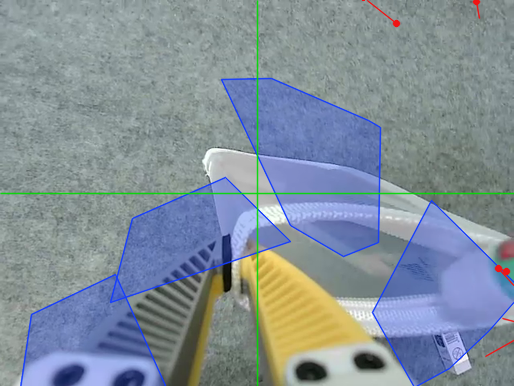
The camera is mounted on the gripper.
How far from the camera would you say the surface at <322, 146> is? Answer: approx. 338 millimeters
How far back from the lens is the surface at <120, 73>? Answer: approx. 313 millimeters
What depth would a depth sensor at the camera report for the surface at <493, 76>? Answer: approx. 382 millimeters
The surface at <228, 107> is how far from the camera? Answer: approx. 326 millimeters
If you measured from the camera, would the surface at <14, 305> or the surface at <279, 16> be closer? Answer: the surface at <14, 305>
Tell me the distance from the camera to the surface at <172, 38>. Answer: approx. 325 millimeters
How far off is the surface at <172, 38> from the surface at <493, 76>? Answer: approx. 329 millimeters
